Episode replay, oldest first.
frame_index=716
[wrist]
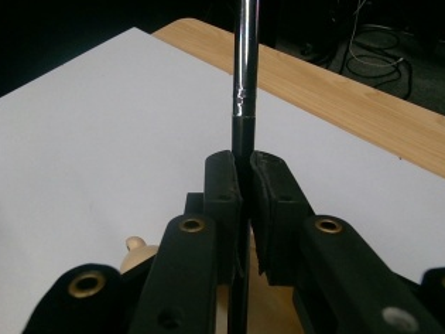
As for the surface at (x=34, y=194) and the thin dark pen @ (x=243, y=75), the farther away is the surface at (x=34, y=194).
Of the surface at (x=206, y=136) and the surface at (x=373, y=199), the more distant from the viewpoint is the surface at (x=206, y=136).
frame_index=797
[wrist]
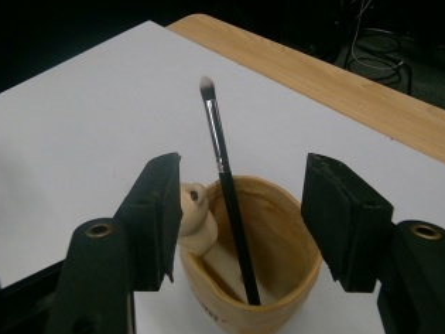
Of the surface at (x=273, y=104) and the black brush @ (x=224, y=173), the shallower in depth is the black brush @ (x=224, y=173).
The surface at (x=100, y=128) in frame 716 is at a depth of 322 millimetres.
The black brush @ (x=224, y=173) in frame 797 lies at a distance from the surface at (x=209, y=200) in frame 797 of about 21 millimetres.
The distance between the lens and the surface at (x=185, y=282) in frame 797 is 221 millimetres.
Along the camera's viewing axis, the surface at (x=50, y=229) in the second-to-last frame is 248 millimetres out.
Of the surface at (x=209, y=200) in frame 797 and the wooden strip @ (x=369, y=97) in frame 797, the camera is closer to the surface at (x=209, y=200) in frame 797.
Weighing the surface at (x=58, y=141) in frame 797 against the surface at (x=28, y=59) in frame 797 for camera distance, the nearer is the surface at (x=58, y=141) in frame 797.
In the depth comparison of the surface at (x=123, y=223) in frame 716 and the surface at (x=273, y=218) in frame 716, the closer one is the surface at (x=273, y=218) in frame 716.
